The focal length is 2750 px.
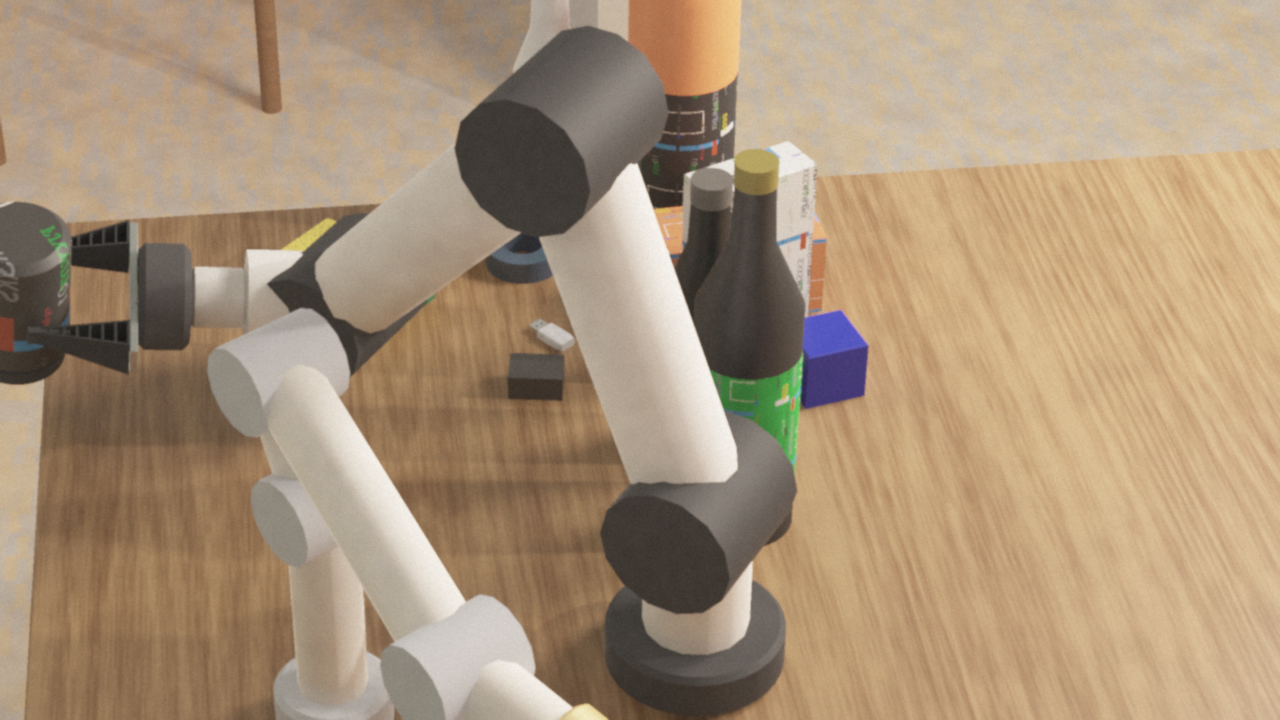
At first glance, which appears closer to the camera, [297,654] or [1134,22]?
[297,654]

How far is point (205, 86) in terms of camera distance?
12.532ft

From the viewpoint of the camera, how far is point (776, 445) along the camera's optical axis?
70.15 inches

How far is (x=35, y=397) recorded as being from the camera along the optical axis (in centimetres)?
323.8

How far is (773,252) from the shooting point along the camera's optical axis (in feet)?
6.006

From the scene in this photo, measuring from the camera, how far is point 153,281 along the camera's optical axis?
1.967 metres

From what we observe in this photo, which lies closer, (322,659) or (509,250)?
(322,659)

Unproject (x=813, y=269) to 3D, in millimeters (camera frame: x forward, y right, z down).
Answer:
(2158, 136, -71)

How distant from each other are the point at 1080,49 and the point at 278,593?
2307 millimetres

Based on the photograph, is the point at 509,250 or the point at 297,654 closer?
the point at 297,654

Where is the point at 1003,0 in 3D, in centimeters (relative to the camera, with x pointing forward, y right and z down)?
(405.7, 53.7, -53.1)

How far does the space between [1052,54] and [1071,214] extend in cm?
167.2

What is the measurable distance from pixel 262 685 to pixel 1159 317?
2.612 ft

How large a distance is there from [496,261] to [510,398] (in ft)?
0.536

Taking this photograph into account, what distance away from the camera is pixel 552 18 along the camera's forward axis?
2165 mm

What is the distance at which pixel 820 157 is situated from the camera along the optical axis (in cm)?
369.7

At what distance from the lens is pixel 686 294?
1943mm
